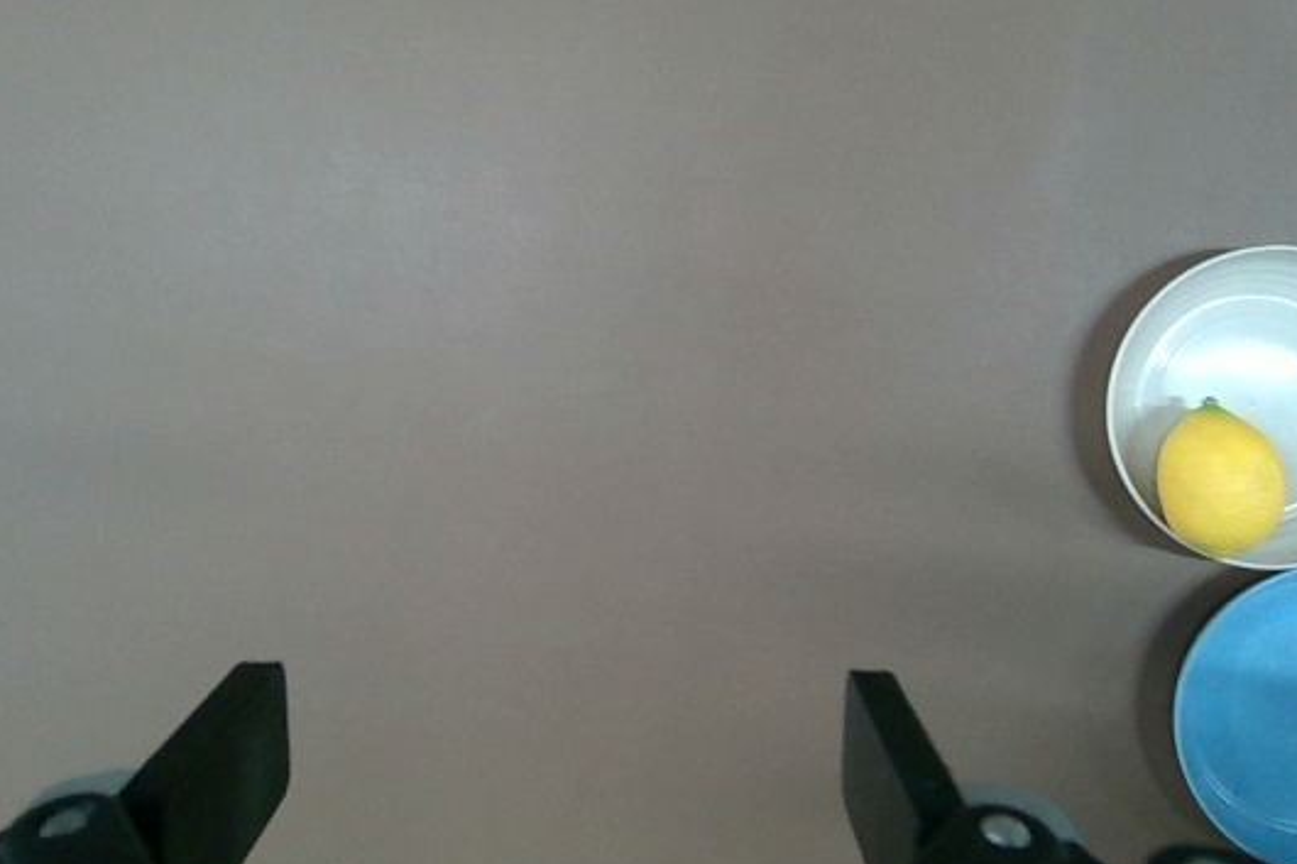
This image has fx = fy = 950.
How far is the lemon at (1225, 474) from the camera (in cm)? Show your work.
Physical size: about 7.6 cm
Edge pixels: (1182, 538), (1257, 429)
Apparent size = sqrt((1257 - 1182)^2 + (538 - 429)^2) = 132 px
Depth = focal length * physical size / apparent size = 950 * 7.6 / 132 = 54.7 cm
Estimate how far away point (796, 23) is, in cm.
60.6
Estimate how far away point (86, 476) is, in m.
0.645
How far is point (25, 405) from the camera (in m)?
0.646
